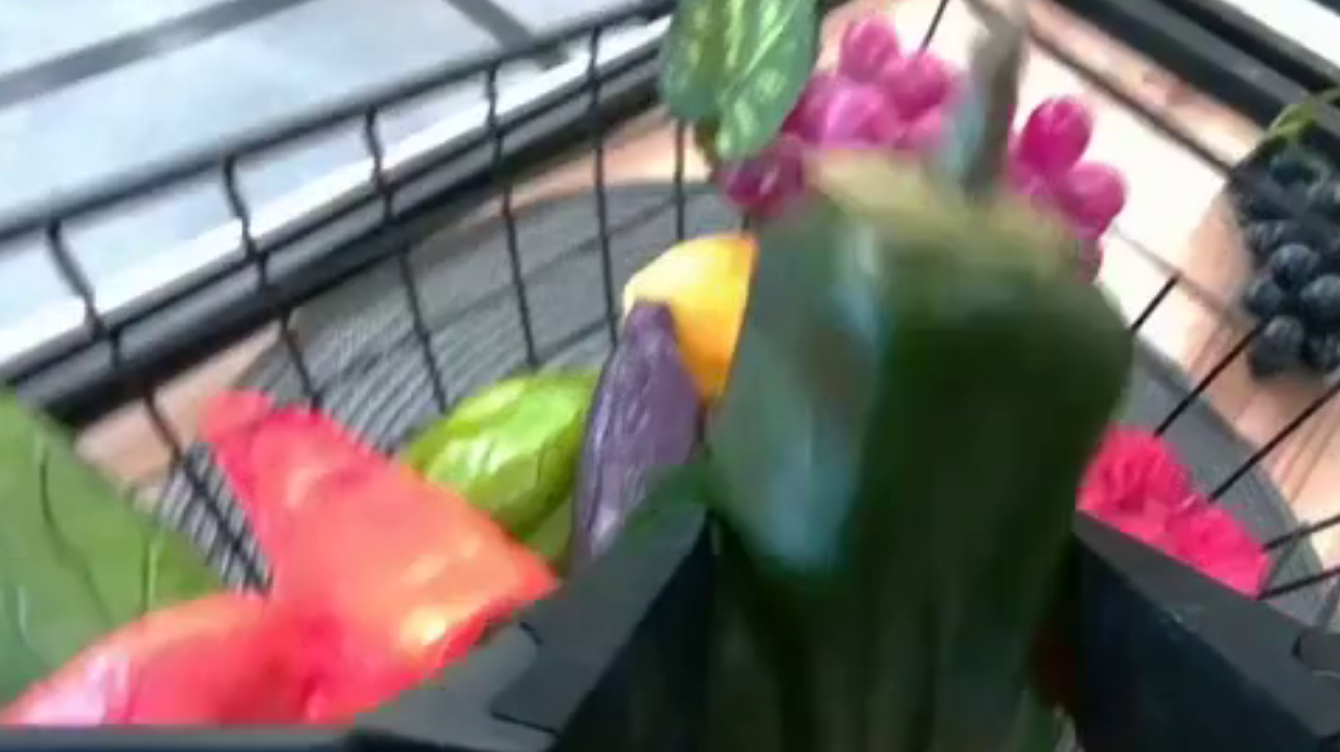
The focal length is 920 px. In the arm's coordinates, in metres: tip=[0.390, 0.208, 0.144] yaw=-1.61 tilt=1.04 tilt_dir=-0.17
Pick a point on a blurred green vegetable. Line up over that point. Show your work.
Blurred green vegetable: at (907, 415)
Spot straight below the gripper: (895, 554)
Offset right in the image ≈ -0.008 m
Offset up in the image ≈ -0.003 m
Image right, in the arm's axes = (cos(yaw), sin(yaw)) = (cos(-1.61), sin(-1.61)) = (-0.039, -0.999)
Image up, in the arm's axes = (-sin(yaw), cos(yaw)) = (0.999, -0.039)
Move = offset right × image right + offset up × image up = -0.008 × (-0.039, -0.999) + (-0.003) × (0.999, -0.039) = (-0.003, 0.008) m
New position = tip + move = (0.390, 0.208) + (-0.003, 0.008) = (0.387, 0.216) m
Length of the move = √((-0.003)² + 0.008²) = 0.009 m
Already lined up (within 0.02 m)? 0.009 < 0.02, so yes
